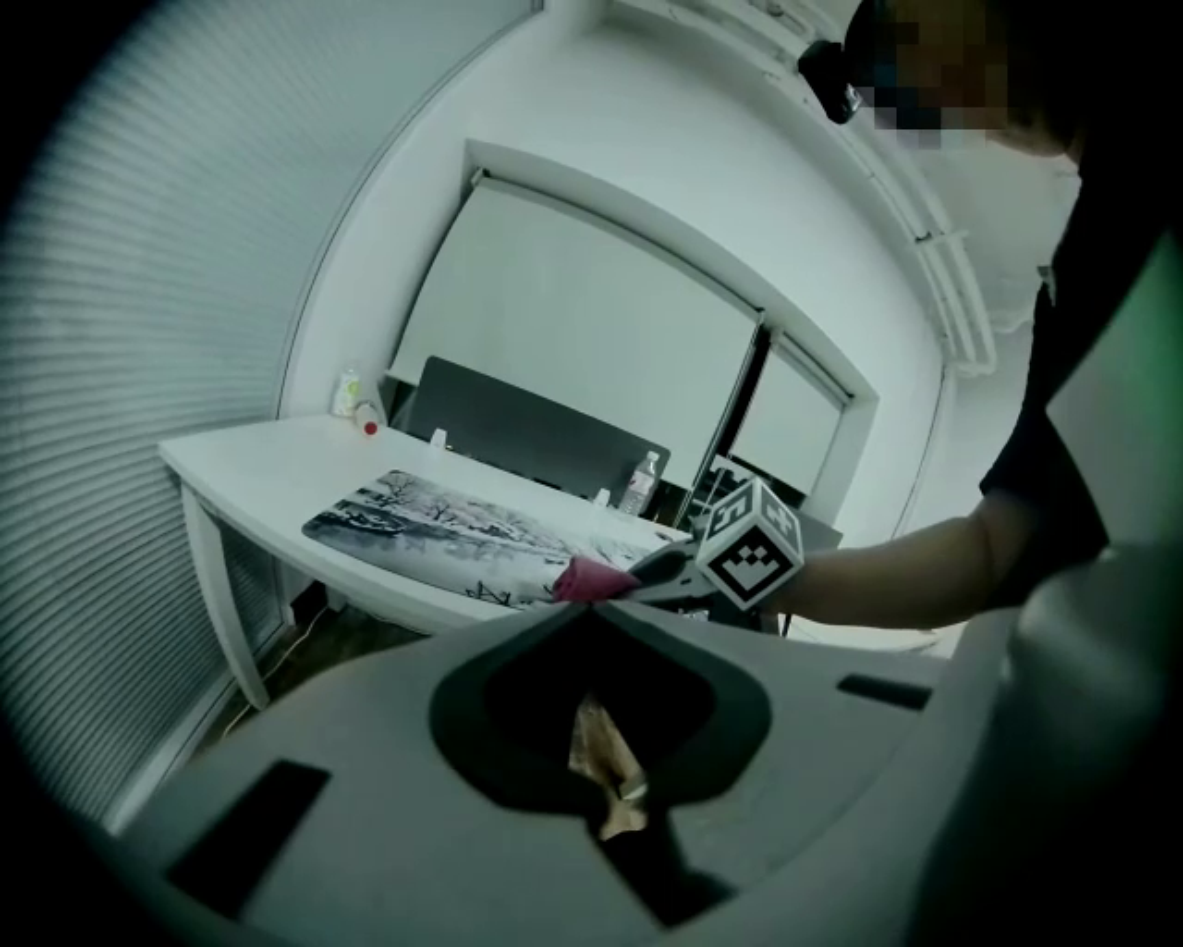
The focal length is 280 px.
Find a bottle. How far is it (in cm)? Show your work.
Location: (642, 485)
Endpoints: (628, 512), (657, 454)
Apparent span = sqrt((657 - 628)**2 + (512 - 454)**2) = 65 px
True span ~ 19.8 cm
Distance = focal length * true span / apparent span = 280 * 19.8 / 65 = 85.3 cm
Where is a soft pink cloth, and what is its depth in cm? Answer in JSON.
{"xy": [585, 579], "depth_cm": 28.3}
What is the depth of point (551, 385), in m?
0.976
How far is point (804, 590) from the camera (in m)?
0.205
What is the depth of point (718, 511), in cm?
26.5
